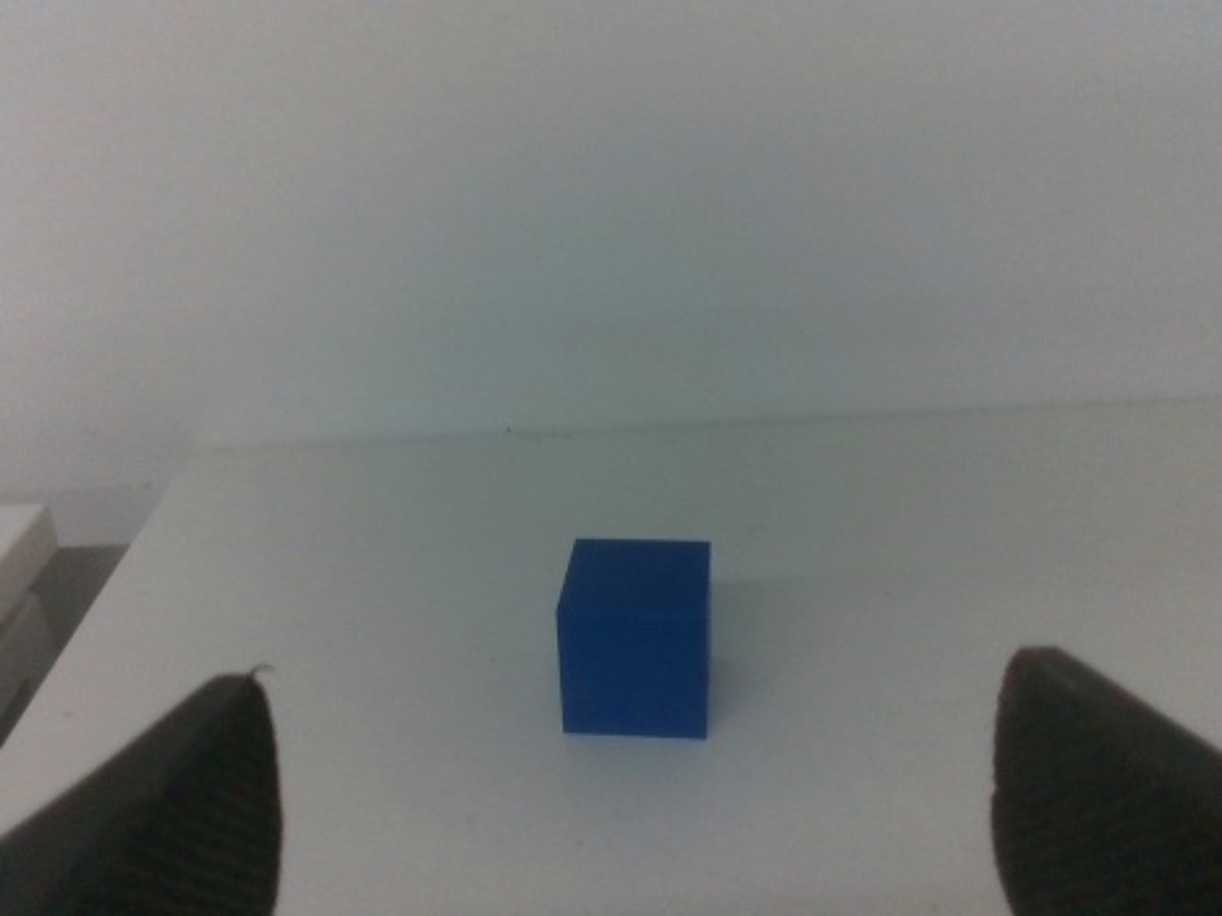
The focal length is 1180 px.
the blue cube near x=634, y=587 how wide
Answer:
Roughly 5.0 cm.
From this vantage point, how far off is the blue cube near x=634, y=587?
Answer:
The blue cube near x=634, y=587 sits about 40.6 cm away.
